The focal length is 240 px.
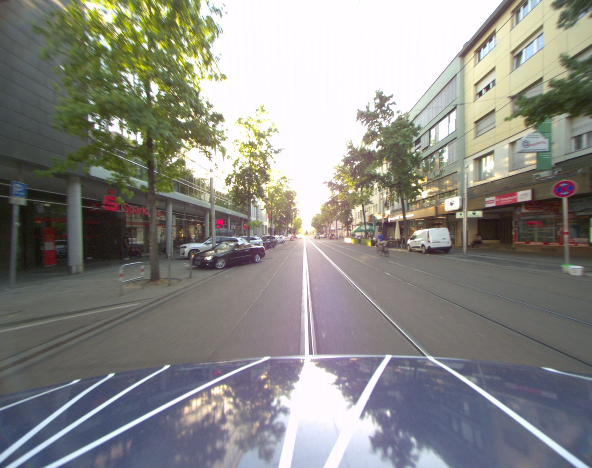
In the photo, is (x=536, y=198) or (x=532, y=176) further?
(x=532, y=176)

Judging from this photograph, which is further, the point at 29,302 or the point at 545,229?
the point at 545,229

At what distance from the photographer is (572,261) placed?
10.4 m

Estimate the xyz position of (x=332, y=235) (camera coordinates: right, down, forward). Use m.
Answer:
(12.40, 0.69, 77.87)

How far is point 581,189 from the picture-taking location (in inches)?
359

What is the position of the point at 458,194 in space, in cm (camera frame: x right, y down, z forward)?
(1449, -346, 2013)

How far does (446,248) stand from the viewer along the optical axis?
15.8 metres

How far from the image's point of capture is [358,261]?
14.0m

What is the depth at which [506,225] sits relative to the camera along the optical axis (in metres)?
18.6

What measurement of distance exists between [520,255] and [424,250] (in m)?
5.17

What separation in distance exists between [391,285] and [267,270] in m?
6.03

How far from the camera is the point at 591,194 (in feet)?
29.0

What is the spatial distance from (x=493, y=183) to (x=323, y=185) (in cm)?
3589

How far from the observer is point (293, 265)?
1308 cm

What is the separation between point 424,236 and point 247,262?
12564 millimetres

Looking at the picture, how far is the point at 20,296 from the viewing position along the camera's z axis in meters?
7.14

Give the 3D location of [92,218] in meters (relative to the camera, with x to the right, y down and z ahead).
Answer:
(-13.24, -0.99, 16.23)

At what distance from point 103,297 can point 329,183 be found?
157 ft

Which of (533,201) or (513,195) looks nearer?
(533,201)

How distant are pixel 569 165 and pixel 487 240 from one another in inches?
346

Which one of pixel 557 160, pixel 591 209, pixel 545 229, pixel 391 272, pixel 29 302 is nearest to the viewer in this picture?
pixel 29 302

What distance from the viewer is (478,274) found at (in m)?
8.66

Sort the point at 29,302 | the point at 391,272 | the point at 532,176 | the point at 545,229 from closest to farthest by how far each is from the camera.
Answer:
1. the point at 29,302
2. the point at 391,272
3. the point at 532,176
4. the point at 545,229
